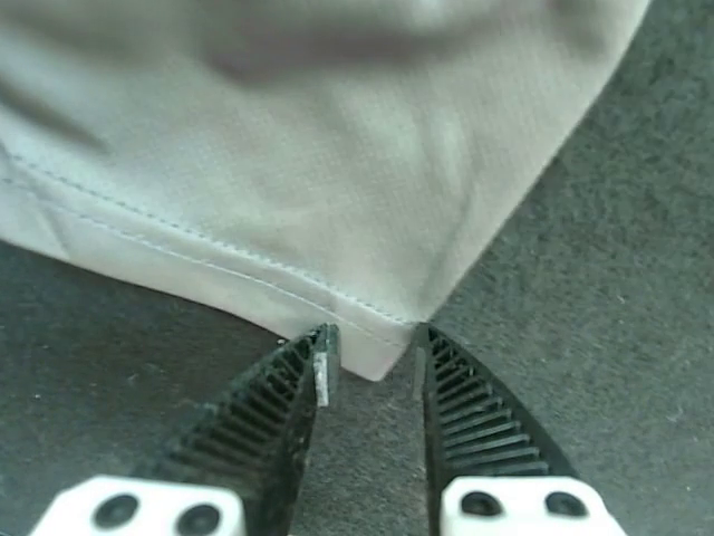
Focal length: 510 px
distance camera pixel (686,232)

Looks like 12.0 centimetres.

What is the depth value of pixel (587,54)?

It's 10.3 centimetres away.

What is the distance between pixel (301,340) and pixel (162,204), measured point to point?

It's about 4.6 centimetres.

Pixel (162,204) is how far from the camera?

It's about 12.0 centimetres away.

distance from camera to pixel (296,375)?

Estimated at 11.2 centimetres.

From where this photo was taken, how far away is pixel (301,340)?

I'd say 12.1 centimetres.

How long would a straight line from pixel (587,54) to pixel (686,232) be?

I'd say 5.0 centimetres.

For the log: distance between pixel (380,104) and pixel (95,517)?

Best guess: 8.9 centimetres.

